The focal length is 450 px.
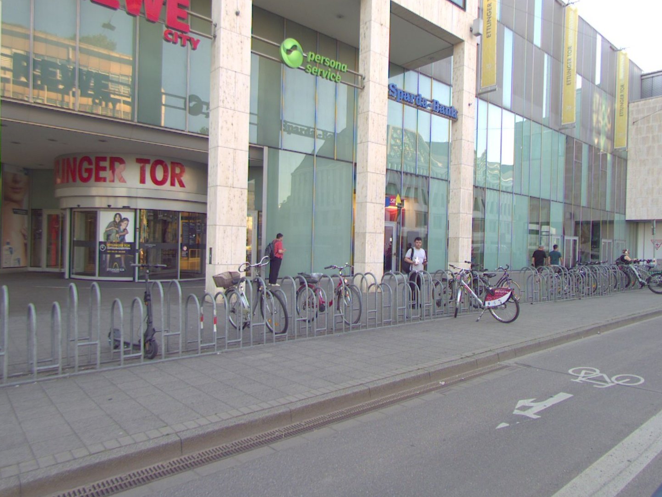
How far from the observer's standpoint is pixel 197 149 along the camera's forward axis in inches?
565

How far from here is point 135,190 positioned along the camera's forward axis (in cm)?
1488

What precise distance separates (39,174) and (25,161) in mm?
1840

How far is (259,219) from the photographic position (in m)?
17.0

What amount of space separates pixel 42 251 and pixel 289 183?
1111 centimetres

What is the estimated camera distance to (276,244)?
49.1ft

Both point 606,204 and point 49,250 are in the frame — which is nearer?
point 49,250

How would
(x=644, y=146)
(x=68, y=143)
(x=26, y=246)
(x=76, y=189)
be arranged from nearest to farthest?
(x=68, y=143)
(x=76, y=189)
(x=26, y=246)
(x=644, y=146)

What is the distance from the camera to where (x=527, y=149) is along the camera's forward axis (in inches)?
1086

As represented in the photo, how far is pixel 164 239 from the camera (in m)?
19.4

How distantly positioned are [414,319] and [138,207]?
411 inches

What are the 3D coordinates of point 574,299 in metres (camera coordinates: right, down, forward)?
(7.00, 1.41, 13.24)

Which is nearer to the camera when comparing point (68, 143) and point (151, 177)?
point (68, 143)

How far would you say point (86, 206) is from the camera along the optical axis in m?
15.1

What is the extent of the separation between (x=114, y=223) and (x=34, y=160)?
4761mm

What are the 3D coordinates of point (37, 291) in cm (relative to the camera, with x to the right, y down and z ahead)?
(-751, 106, 1148)

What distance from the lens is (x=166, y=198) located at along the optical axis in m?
15.5

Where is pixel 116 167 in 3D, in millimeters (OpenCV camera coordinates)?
(-7017, -2546, 14698)

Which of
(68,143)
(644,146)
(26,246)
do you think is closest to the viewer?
(68,143)

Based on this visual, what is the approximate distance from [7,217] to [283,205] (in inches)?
446

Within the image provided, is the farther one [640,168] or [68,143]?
[640,168]

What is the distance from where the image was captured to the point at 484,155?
24.5 m

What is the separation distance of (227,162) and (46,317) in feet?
16.3
